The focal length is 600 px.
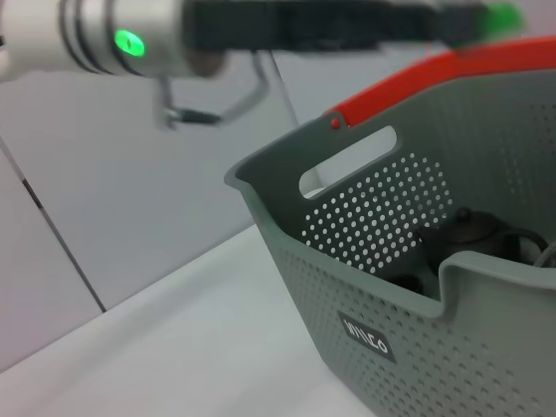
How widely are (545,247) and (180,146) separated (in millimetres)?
521

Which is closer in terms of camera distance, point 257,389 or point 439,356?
point 439,356

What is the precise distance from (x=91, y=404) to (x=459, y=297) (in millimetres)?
522

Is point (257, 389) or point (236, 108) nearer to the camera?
point (257, 389)

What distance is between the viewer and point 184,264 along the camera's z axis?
2.984 feet

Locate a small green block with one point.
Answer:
(500, 15)

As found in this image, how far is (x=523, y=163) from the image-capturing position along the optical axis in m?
0.55

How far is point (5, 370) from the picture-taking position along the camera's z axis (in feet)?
2.75

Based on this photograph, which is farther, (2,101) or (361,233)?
(2,101)

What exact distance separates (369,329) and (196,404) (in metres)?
0.28

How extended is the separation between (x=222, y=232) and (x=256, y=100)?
0.21m

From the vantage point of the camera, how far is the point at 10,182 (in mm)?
793

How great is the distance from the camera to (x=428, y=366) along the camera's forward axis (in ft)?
1.07

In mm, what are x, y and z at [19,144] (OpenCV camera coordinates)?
(-336, -83, 786)

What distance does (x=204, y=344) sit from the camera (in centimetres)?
67.5

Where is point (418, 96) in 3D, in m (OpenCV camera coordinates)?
(0.132, -0.106, 0.570)

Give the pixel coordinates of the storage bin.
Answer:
[465, 310]

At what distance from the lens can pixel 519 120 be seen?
20.68 inches

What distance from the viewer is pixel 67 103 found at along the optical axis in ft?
2.61
